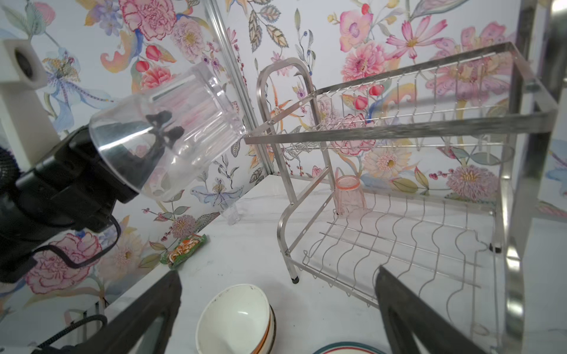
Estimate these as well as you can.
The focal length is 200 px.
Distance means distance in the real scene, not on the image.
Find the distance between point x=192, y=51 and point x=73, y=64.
0.34 m
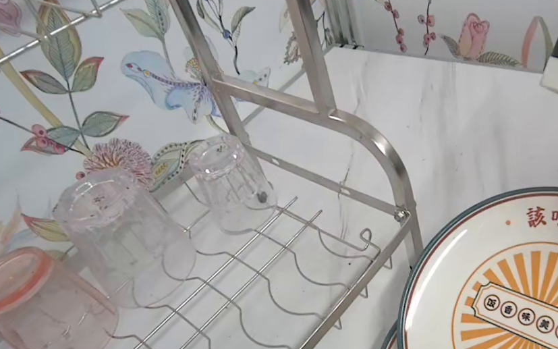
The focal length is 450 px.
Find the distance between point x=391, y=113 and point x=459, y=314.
0.37 m
